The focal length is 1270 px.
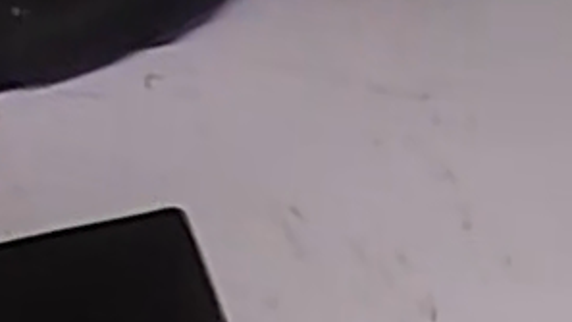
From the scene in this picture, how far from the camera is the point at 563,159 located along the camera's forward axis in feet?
1.940

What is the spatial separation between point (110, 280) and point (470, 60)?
22.7cm

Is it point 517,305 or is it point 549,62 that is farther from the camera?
point 549,62

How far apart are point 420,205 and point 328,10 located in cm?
15.1

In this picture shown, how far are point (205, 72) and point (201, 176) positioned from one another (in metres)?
0.073

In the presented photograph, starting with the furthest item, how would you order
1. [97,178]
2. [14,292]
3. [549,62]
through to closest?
[549,62] > [97,178] > [14,292]

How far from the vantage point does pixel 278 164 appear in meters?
0.580

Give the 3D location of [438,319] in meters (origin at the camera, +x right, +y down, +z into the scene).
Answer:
(0.062, 0.065, 0.525)

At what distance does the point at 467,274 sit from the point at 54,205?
18.0cm

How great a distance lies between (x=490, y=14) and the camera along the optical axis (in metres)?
0.673

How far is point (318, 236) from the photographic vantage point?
0.549 metres

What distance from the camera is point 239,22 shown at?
65.7 centimetres

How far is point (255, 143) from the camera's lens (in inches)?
23.25

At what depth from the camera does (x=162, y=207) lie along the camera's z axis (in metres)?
0.551

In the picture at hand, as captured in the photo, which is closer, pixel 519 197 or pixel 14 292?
pixel 14 292

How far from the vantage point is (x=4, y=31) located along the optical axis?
1.980 ft

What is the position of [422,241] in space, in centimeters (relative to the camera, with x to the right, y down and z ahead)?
(5.8, 3.5, 54.9)

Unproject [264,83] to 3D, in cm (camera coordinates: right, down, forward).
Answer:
(-1.1, -3.8, 62.5)

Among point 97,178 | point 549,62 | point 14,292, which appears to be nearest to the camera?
point 14,292

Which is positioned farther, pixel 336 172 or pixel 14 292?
pixel 336 172

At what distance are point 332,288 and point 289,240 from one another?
3.2cm

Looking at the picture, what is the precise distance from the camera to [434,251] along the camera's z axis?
54.6 cm

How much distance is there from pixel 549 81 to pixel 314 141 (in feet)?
0.412
